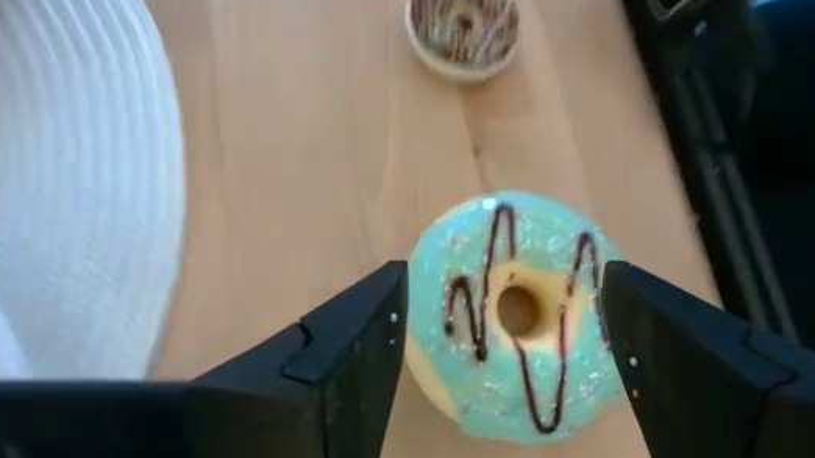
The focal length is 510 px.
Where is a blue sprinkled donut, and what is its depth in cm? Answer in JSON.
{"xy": [514, 371], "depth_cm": 14.9}
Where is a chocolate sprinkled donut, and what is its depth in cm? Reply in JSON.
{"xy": [466, 16], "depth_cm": 20.5}
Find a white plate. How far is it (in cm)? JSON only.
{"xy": [71, 139], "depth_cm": 16.6}
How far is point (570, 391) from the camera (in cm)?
15.1
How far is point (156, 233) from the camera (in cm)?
16.4
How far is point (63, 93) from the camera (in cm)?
17.0
